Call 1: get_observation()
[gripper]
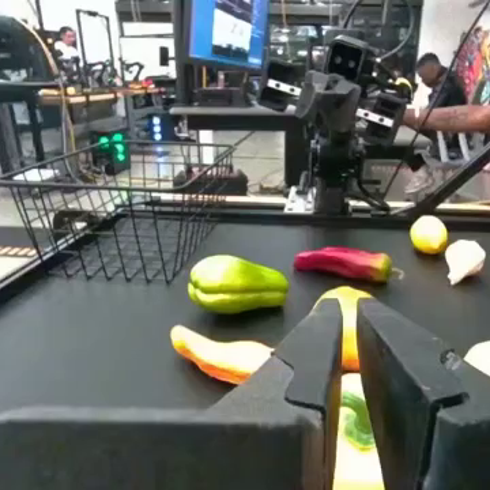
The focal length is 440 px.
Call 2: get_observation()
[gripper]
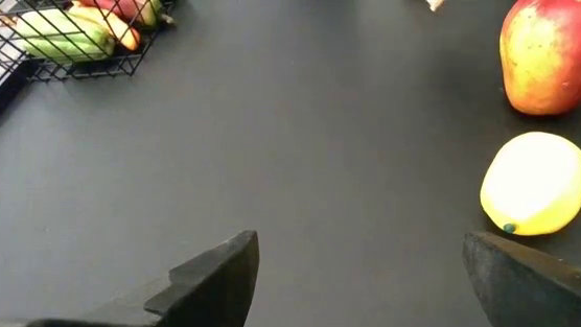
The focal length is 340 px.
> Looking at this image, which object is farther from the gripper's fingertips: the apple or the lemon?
the apple
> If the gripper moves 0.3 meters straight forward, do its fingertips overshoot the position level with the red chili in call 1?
no
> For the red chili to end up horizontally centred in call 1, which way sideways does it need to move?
left
